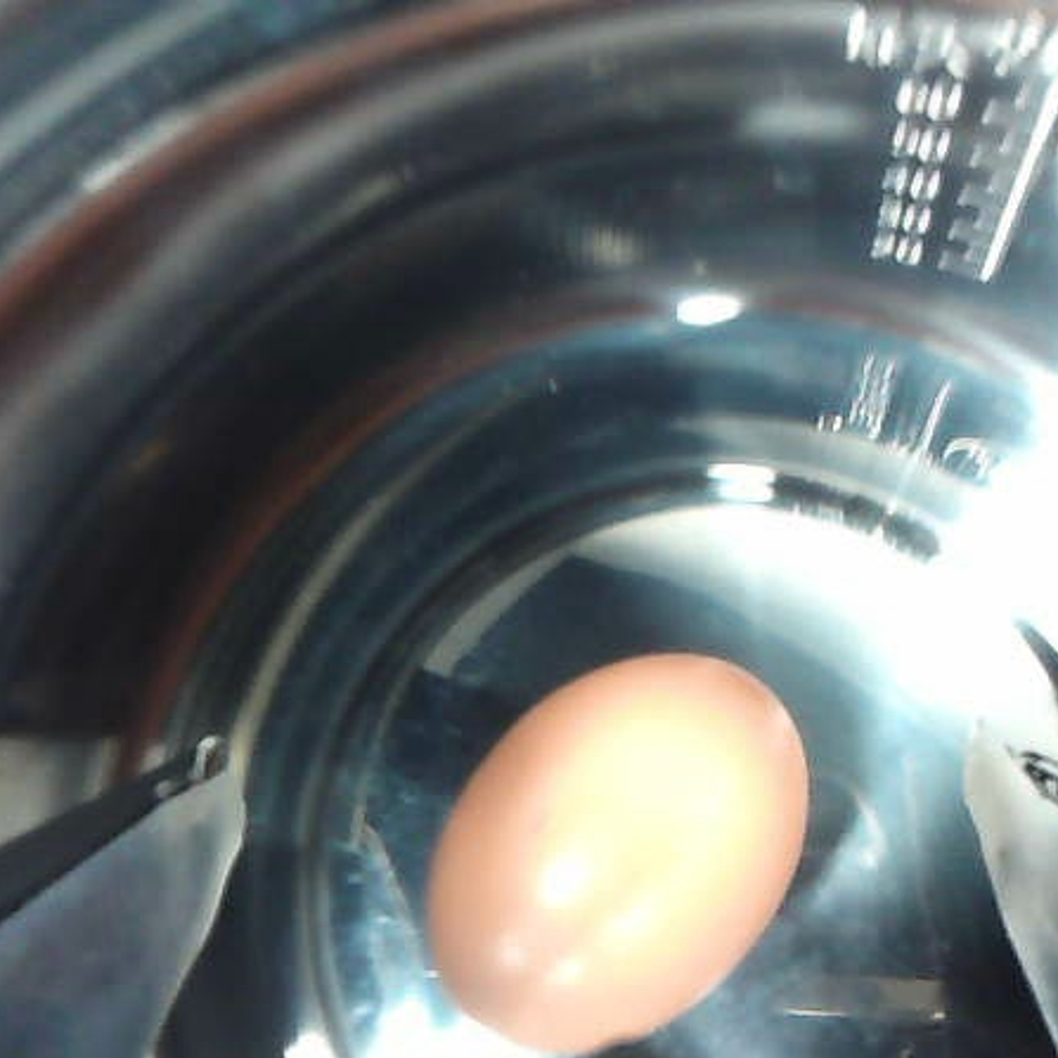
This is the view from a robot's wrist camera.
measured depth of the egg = 12.6 centimeters
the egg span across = 4.3 centimeters
